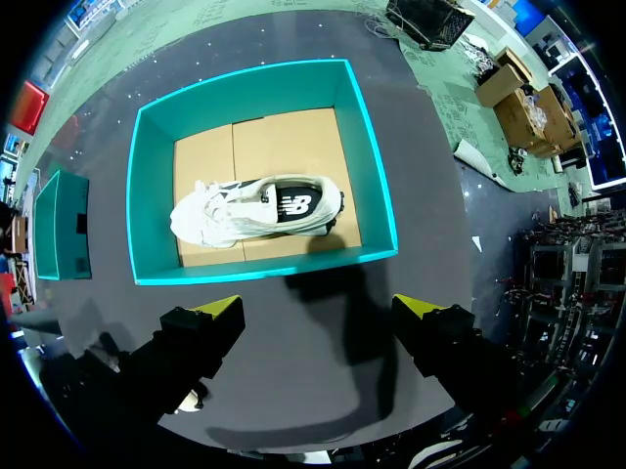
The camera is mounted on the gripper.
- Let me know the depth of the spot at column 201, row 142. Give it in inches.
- about 14.1 in
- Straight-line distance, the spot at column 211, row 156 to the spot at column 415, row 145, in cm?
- about 42.8 cm
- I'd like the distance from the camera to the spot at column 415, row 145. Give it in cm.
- about 39.7 cm
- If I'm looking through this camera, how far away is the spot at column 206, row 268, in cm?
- about 29.9 cm
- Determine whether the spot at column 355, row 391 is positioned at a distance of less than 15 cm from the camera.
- no
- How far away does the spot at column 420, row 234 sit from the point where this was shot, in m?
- about 0.383 m
